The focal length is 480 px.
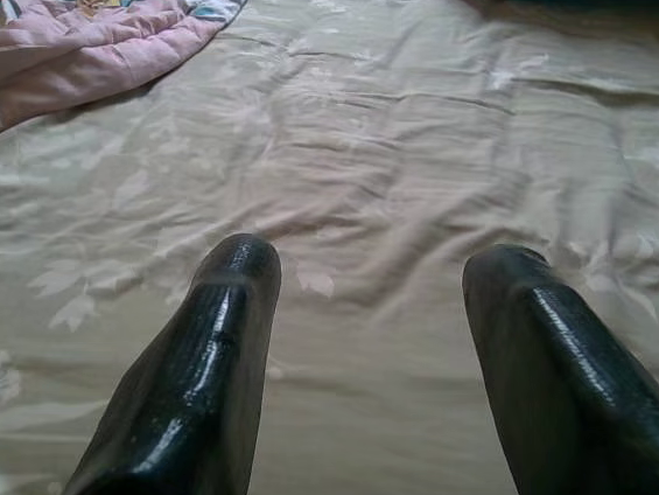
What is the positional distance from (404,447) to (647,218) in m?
0.356

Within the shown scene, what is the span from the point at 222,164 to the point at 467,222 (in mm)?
247

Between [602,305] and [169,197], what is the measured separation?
1.275 feet

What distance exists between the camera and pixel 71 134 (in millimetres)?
478

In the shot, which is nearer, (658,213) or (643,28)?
(658,213)

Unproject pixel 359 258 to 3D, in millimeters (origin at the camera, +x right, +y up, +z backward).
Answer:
(25, -9, -400)

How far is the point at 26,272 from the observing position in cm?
36.1

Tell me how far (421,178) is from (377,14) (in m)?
0.409

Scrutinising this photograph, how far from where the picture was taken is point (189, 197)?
17.00 inches

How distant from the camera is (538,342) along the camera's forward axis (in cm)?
6.7

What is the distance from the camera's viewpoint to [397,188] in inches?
18.36

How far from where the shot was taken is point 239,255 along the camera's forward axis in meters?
0.091

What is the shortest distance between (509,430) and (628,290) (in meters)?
0.389

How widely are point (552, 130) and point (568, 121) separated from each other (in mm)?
38

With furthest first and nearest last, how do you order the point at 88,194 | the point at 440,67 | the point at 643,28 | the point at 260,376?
1. the point at 643,28
2. the point at 440,67
3. the point at 88,194
4. the point at 260,376

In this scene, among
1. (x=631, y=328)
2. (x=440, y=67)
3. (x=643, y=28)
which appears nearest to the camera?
(x=631, y=328)

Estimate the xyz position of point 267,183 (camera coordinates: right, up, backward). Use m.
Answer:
(-0.061, 0.062, -0.454)

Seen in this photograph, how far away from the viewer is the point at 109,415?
0.206ft

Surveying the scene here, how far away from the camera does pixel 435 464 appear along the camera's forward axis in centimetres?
29.3

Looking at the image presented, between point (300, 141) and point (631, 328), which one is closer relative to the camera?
point (631, 328)

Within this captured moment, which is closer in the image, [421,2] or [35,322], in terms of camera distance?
[35,322]

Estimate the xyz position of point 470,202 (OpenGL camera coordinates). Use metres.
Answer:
(0.139, 0.045, -0.460)

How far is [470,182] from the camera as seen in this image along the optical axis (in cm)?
48.4
